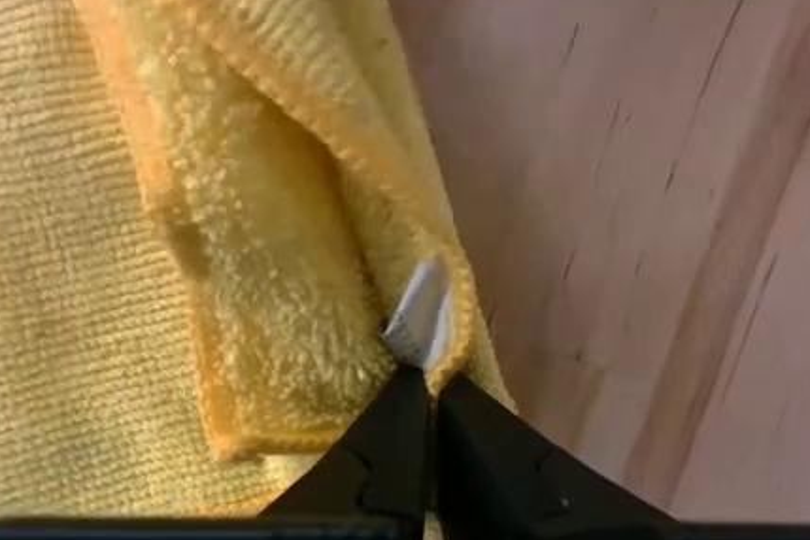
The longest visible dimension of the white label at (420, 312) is 0.016 metres.
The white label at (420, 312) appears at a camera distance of 0.095 metres.
